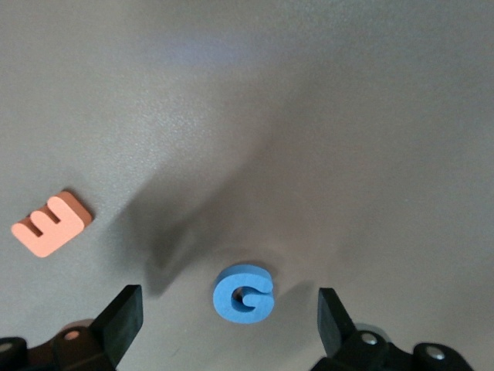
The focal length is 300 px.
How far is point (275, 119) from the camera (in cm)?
13.1
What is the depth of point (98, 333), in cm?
11.4
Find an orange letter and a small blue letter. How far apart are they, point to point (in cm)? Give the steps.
Orange letter: pixel (54, 224), depth: about 13.7 cm
Small blue letter: pixel (249, 307), depth: about 15.9 cm
Difference across the image: about 10.1 cm
Depth difference = 15.9 - 13.7 = 2.2 cm
Total distance = sqrt(difference across the image^2 + depth difference^2) = sqrt(10.1^2 + 2.2^2) = 10.3 cm
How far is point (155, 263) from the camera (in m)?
0.15
